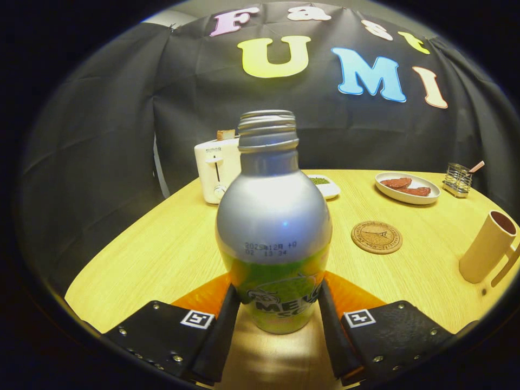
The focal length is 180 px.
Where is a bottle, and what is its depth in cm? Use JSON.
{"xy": [273, 227], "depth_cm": 7.4}
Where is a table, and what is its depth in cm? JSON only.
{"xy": [166, 254], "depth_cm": 24.1}
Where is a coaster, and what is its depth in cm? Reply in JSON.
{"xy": [376, 237], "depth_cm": 25.1}
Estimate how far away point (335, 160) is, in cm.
66.5
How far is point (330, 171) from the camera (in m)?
0.610
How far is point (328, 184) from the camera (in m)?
0.465
